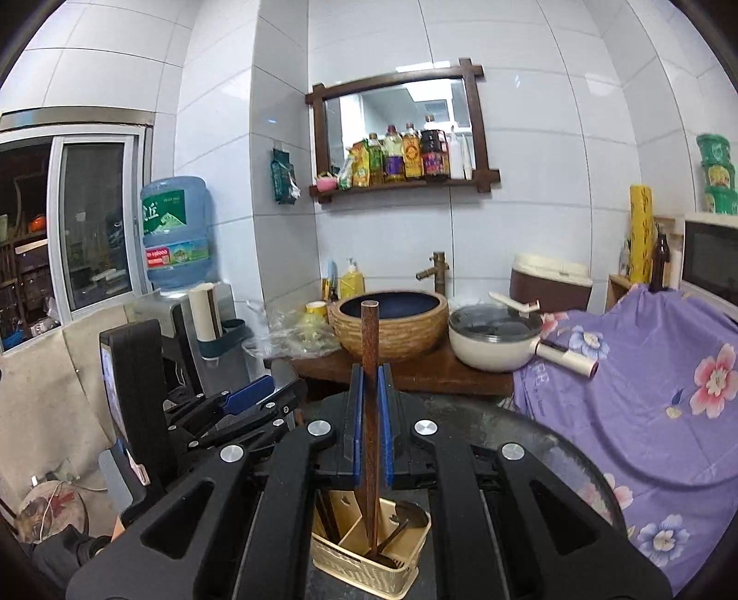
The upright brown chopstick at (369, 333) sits 0.126 metres from the camera.
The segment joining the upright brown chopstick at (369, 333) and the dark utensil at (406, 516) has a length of 0.203 metres.
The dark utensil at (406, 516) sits 0.202 metres from the camera.
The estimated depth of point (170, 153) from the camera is 0.922 metres.
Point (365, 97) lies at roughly 1.006 metres from the camera.
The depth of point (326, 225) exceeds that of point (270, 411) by 1.049 metres.
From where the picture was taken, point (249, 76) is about 0.727 metres away.
